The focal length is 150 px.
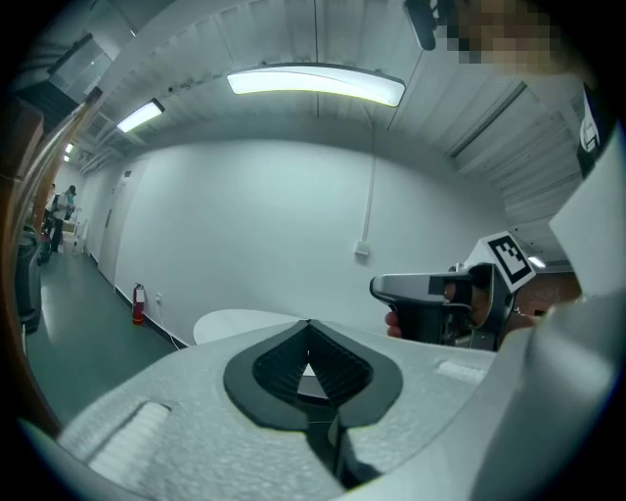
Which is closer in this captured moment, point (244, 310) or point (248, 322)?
point (248, 322)

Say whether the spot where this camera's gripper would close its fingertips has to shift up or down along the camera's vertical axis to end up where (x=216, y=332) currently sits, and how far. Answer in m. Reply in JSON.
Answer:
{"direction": "down", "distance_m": 0.332}

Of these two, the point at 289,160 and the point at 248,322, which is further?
the point at 289,160

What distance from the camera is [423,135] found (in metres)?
1.11

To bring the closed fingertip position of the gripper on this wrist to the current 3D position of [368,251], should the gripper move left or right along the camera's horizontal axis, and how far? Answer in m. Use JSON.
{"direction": "right", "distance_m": 0.396}

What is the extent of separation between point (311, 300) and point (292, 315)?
0.18m

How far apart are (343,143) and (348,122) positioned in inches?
12.56

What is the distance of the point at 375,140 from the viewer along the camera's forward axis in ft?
3.85

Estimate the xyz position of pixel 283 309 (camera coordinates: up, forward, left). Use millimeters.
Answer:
(-453, 1050, 220)

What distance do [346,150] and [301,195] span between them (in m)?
0.61

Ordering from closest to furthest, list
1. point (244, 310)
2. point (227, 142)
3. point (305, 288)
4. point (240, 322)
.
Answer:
point (240, 322) < point (244, 310) < point (305, 288) < point (227, 142)

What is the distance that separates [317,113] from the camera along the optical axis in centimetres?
122.0

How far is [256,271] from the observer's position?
42.97 inches

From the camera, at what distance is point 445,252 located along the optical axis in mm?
1044

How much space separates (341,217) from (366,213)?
0.654 ft

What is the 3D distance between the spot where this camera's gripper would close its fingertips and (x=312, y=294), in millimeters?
986

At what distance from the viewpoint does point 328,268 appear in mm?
1069

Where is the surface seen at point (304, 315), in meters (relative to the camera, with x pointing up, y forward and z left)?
(-0.493, 1.040, 0.058)

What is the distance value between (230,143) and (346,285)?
1.79 m

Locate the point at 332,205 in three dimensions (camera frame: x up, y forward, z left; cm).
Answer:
(33.9, 111.6, -15.2)

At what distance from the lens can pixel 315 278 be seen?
3.499 feet

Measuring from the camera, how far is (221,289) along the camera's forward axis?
109.2cm

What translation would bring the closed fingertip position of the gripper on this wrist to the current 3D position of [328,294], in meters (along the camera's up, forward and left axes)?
(-0.275, 0.942, -0.107)

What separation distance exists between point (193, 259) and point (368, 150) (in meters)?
1.89

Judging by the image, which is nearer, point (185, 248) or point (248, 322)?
point (248, 322)

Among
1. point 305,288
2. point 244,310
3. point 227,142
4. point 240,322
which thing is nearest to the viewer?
point 240,322

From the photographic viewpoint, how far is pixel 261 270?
3.575 ft
